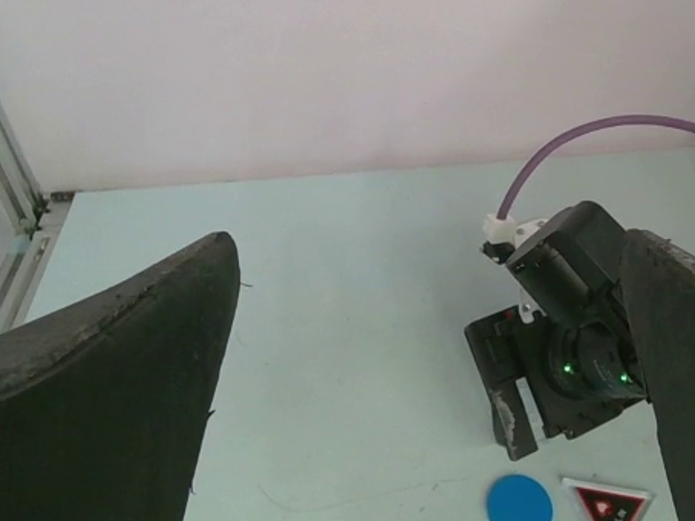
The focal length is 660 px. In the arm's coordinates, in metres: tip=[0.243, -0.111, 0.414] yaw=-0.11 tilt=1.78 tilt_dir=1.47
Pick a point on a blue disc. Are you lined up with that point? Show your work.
Blue disc: pixel (521, 506)
Going straight down, the gripper lands: below the picture
Offset right in the picture ≈ 0.077 m
Offset up in the picture ≈ 0.127 m
Picture right, in the arm's axes = (cos(yaw), sin(yaw)) = (cos(-0.11), sin(-0.11)) = (0.994, -0.110)
Picture up, in the arm's axes = (-sin(yaw), cos(yaw)) = (0.110, 0.994)
Move = offset right * picture right + offset up * picture up = 0.077 * (0.994, -0.110) + 0.127 * (0.110, 0.994) = (0.091, 0.118) m
Target = tip + move = (0.243, -0.111) + (0.091, 0.118) = (0.334, 0.007) m
Length of the move = sqrt(0.091^2 + 0.118^2) = 0.149 m
Lined up (within 0.02 m)? 0.149 >= 0.02, so no
